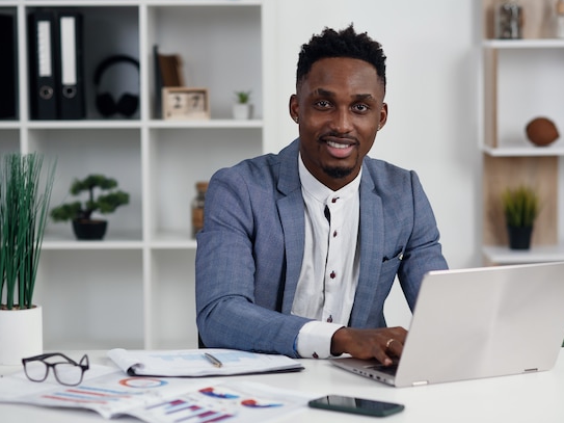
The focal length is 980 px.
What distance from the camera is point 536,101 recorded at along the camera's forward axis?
369 cm

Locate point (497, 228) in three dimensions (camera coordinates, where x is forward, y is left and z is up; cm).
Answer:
(369, -81, -6)

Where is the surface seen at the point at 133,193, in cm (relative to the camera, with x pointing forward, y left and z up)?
(372, 56, 7)

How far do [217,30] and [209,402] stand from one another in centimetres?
246

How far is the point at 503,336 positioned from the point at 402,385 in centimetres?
20

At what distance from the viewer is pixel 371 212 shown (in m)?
2.20

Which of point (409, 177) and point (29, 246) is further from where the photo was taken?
point (409, 177)

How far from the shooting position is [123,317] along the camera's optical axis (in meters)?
3.78

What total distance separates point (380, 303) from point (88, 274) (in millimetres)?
1793

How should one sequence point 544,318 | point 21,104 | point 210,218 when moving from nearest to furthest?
point 544,318 → point 210,218 → point 21,104

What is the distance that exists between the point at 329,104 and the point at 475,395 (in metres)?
0.83

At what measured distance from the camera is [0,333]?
1706mm

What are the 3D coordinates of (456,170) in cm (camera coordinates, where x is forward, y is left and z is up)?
(371, -66, 15)

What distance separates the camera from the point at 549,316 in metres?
1.65

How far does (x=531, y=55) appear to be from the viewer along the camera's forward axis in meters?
3.67

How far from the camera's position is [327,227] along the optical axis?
7.22 feet

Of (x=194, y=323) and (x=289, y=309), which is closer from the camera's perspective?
(x=289, y=309)

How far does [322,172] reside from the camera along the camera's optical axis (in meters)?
2.19

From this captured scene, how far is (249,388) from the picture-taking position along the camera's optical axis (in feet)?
4.93

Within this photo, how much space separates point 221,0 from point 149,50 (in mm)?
321

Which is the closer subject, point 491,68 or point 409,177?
point 409,177

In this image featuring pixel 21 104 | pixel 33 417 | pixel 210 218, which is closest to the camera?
pixel 33 417

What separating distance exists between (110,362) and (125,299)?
2105 mm
